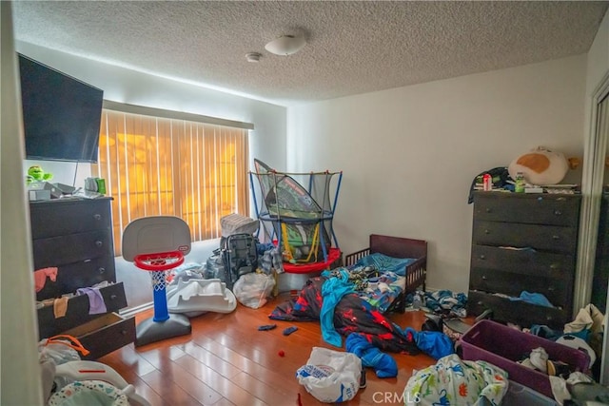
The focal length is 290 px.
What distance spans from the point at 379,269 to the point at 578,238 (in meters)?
1.62

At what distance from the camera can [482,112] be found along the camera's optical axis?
2.81 m

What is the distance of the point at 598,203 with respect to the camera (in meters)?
2.11

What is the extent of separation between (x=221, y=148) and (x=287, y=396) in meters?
2.72

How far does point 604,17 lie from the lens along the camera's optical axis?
68.7 inches

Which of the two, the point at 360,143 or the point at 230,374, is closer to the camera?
the point at 230,374

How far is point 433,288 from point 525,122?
1868 millimetres

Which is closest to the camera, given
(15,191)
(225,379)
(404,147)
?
(15,191)

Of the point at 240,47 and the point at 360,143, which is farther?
the point at 360,143

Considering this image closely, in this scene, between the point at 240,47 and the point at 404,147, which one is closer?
the point at 240,47

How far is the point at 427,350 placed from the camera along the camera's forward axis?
2057 mm

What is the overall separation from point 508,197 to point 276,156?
285cm

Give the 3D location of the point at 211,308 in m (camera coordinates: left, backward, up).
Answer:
(0.86, -2.67, -0.98)

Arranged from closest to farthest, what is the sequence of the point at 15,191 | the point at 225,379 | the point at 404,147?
the point at 15,191 < the point at 225,379 < the point at 404,147

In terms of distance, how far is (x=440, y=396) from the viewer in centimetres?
137

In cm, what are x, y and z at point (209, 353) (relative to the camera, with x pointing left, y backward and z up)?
(69, -211, -110)

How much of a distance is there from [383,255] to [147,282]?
8.45 ft

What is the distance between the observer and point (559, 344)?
5.50 feet

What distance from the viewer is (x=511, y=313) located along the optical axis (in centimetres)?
238

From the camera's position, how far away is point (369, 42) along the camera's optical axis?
2.11 metres

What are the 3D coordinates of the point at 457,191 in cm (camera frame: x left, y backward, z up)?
(-157, -299, 12)

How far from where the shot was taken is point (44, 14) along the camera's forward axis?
1719 mm

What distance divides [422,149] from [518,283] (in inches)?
61.2
